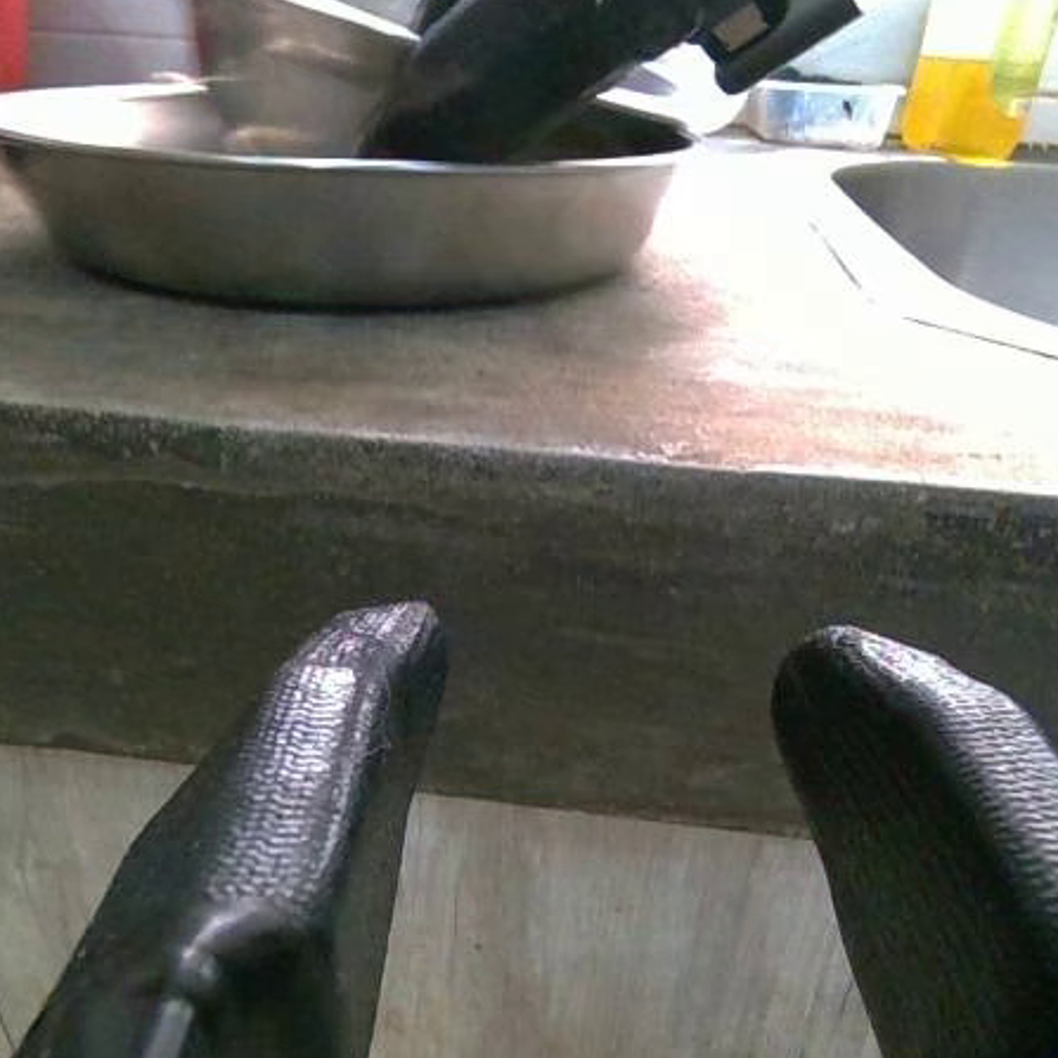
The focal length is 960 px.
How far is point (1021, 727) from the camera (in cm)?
7.3
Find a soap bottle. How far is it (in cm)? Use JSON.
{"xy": [983, 48], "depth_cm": 55.8}
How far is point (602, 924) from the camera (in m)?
0.236
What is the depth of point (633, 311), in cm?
23.1
